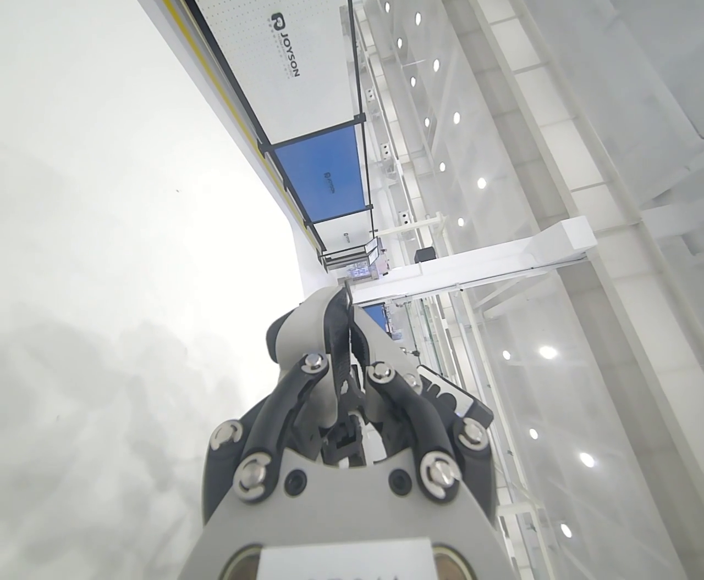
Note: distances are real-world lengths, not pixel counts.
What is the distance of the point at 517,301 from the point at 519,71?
279.9 cm

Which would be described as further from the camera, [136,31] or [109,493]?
[136,31]

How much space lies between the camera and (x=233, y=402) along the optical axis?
30.1 cm

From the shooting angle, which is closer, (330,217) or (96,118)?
(96,118)

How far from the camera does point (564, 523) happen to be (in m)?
3.270

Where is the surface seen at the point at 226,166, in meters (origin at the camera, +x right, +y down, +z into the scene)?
(-0.195, -0.226, 0.404)

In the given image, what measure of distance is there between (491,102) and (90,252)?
4.590 m

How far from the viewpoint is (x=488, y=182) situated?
3.600 m

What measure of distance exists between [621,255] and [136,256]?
321.7 cm

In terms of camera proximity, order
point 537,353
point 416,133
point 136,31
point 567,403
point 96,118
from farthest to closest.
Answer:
point 416,133, point 537,353, point 567,403, point 136,31, point 96,118

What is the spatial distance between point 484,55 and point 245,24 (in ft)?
11.449

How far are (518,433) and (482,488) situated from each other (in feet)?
17.388

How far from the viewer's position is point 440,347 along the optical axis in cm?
527.3

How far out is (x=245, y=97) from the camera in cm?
173.3

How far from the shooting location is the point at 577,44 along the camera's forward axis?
2132 mm

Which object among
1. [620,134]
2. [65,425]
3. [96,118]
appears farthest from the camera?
[620,134]

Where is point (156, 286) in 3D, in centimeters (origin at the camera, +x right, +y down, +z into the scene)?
(-17.4, -1.7, 22.7)

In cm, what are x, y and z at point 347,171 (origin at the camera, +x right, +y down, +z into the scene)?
(1.8, -143.0, 265.7)

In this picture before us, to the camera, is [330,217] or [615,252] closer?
[615,252]

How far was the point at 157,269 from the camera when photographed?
0.761 ft

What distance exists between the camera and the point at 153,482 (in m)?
0.181

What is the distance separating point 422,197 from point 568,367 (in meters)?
3.860

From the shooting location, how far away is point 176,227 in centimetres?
26.7
